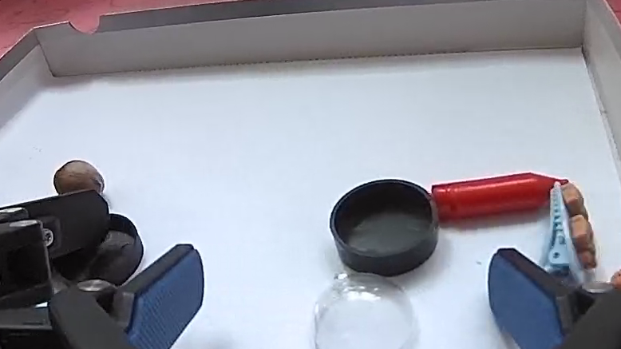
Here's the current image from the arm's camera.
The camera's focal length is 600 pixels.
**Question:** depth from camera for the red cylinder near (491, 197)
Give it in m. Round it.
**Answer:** 0.19m

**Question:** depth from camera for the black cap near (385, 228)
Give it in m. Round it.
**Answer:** 0.19m

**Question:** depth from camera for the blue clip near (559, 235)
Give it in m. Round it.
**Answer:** 0.16m

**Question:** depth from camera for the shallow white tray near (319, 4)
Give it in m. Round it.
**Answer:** 0.28m

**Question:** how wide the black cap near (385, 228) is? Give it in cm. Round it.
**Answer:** 3cm

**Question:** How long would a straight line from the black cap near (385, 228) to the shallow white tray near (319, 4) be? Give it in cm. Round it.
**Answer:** 13cm

